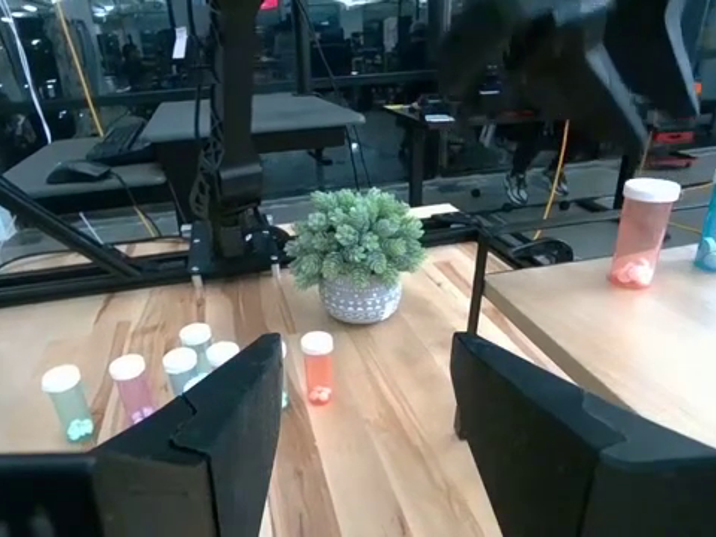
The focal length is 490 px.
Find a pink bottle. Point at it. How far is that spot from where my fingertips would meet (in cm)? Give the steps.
Where the fingertips would meet: pixel (376, 351), depth: about 10.9 cm
Pink bottle: pixel (652, 194), depth: about 26.7 cm
Ahead = object depth - fingertip depth = 26.7 - 10.9 = 15.8 cm
Right of the fingertips: about 16.9 cm
Down from the fingertips: about -5.9 cm
Total distance = sqrt(ahead^2 + right^2 + down^2) = sqrt(15.8^2 + 16.9^2 + (-5.9)^2) = 23.9 cm
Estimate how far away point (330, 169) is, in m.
3.812
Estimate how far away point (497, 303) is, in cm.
29.7
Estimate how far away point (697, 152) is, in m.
4.044
